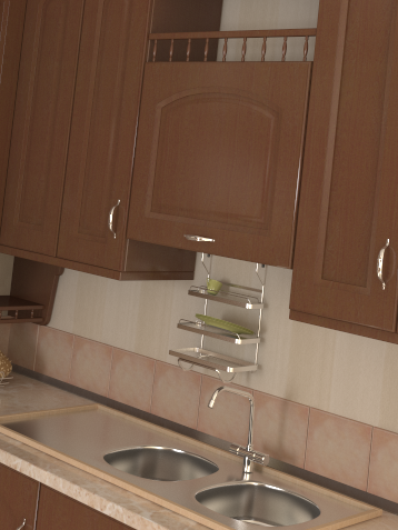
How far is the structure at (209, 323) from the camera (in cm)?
285.1
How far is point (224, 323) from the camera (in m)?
2.78
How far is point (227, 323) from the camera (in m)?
2.78
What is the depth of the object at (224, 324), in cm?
280.7
